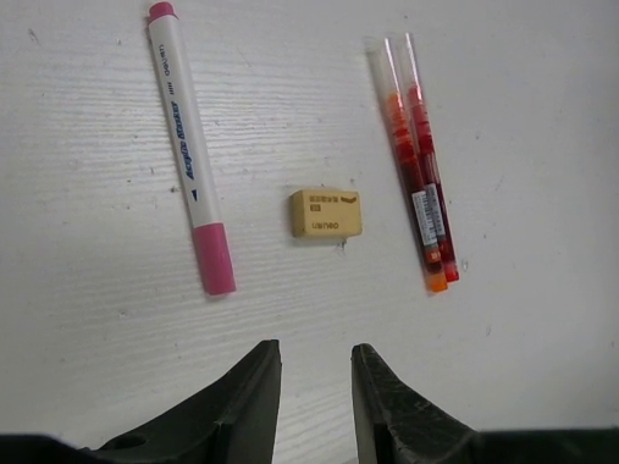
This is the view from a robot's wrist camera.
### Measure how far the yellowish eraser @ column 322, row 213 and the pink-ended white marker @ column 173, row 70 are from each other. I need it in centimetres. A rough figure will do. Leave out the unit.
9

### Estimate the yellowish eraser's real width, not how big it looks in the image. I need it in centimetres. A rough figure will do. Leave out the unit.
2

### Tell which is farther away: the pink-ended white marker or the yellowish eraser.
yellowish eraser

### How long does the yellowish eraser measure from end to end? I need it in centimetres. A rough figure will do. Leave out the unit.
3

